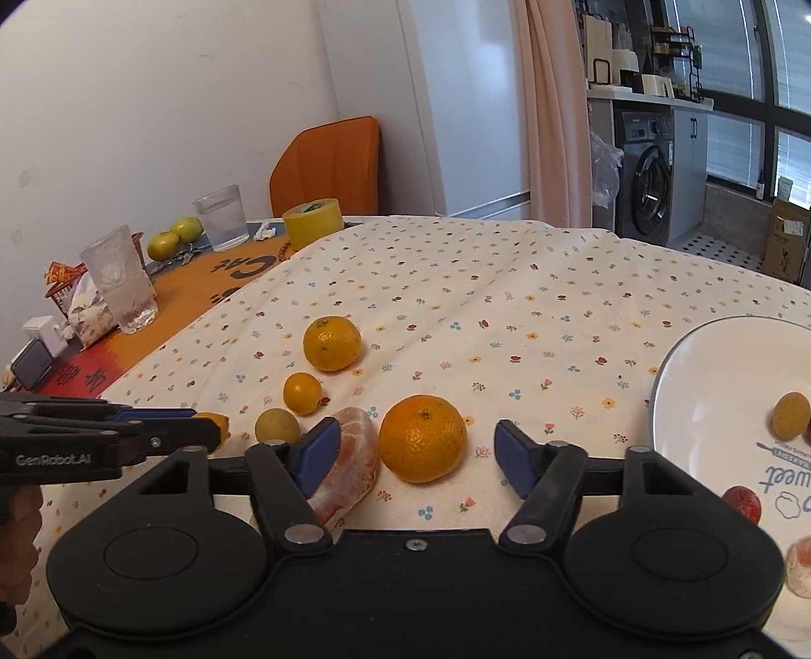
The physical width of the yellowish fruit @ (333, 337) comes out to 0.040 m.
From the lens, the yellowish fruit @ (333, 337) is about 0.245 m away.
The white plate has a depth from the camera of 0.161 m.
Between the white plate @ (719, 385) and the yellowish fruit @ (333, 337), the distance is 0.241 m.
